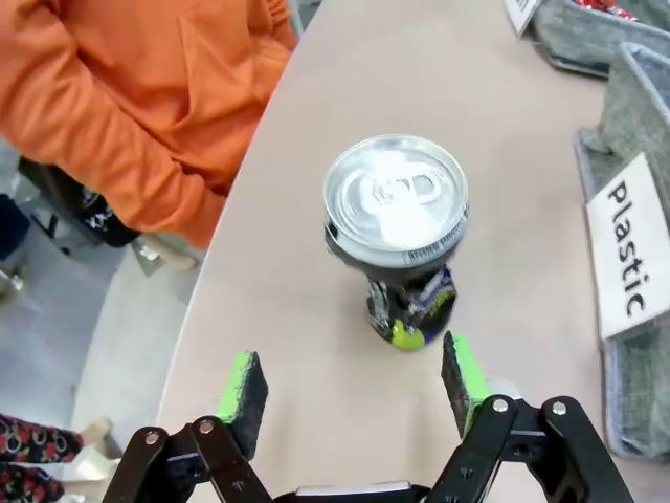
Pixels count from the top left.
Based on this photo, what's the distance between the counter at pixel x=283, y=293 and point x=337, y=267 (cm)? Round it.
4

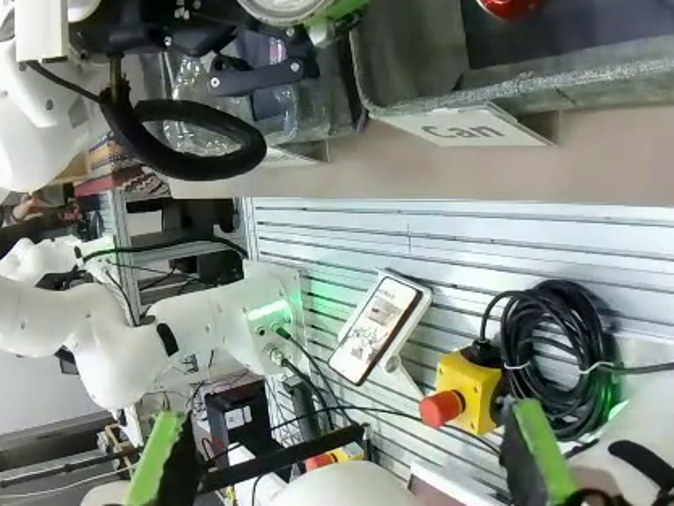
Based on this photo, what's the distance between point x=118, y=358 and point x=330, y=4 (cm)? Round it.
79

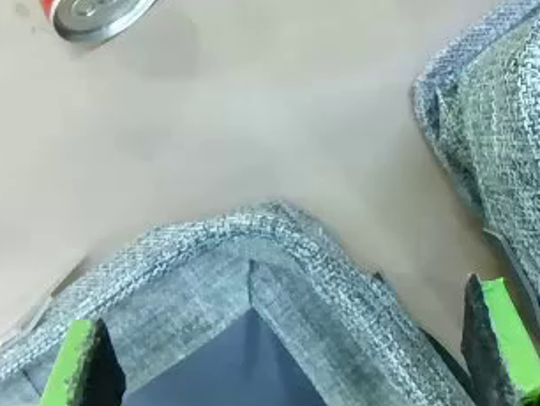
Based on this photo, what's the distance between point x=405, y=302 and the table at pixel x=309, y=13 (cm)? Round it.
12

